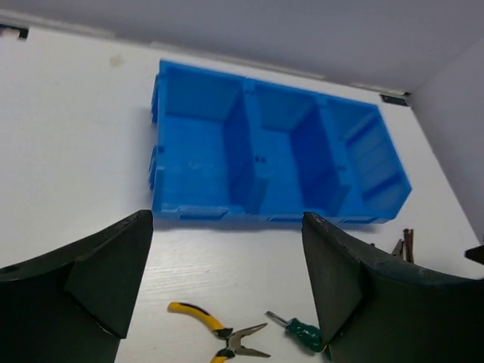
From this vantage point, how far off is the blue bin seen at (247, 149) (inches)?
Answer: The blue bin seen at (247, 149) sits about 18.5 inches away.
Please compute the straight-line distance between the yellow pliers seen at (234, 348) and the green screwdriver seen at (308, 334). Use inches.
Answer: Around 4.4 inches, point to point.
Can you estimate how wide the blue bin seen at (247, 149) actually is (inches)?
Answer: Probably around 9.7 inches.
